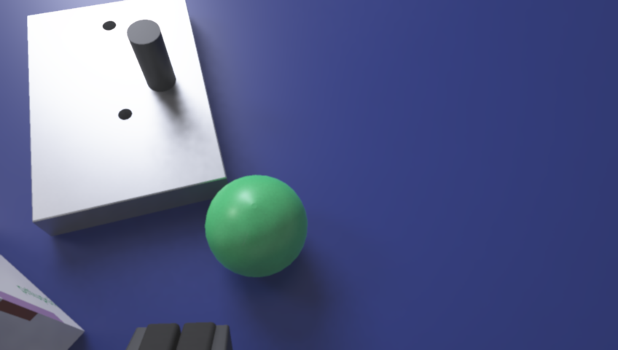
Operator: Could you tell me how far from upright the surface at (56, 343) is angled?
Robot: 0°
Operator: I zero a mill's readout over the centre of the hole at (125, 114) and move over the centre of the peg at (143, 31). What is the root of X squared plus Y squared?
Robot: 0.025 m
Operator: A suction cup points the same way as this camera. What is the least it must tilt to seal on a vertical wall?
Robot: 63°
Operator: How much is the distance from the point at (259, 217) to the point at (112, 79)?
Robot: 0.115 m
